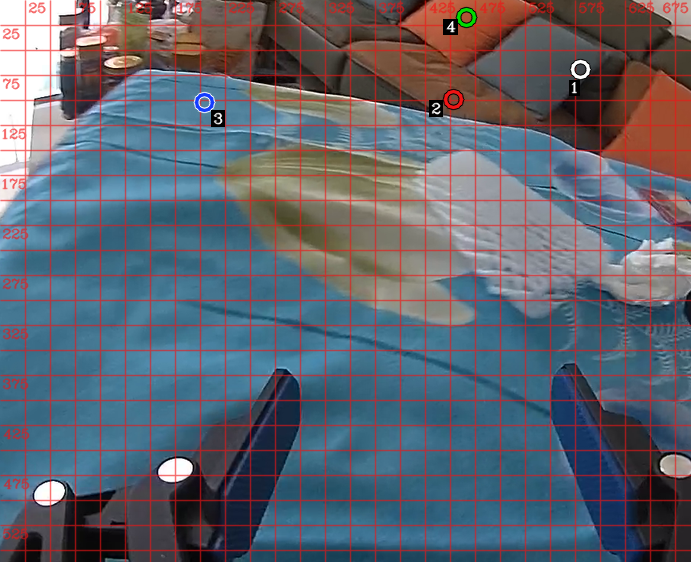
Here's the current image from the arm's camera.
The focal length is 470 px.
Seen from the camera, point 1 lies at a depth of 1.3 m.
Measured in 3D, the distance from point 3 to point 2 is 1.1 m.
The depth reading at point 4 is 1.6 m.
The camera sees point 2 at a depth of 1.3 m.
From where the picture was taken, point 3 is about 0.3 m away.
